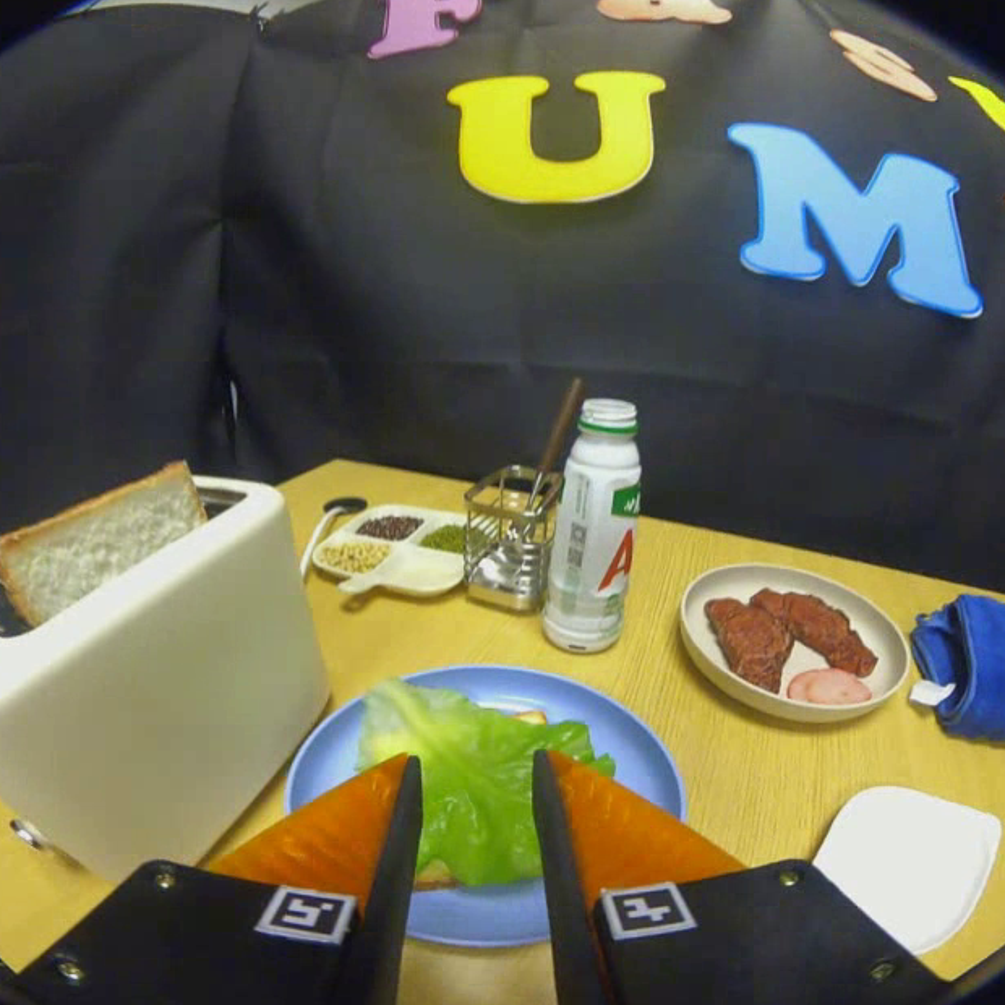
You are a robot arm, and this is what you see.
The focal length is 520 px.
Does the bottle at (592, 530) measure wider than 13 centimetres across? No.
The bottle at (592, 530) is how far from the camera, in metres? 0.365 metres.
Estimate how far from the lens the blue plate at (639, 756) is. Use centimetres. 27.0 centimetres.
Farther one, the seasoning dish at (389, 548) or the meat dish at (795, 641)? The seasoning dish.
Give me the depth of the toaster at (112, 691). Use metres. 0.155 metres.
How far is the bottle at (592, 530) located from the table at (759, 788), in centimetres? 23.8 centimetres.
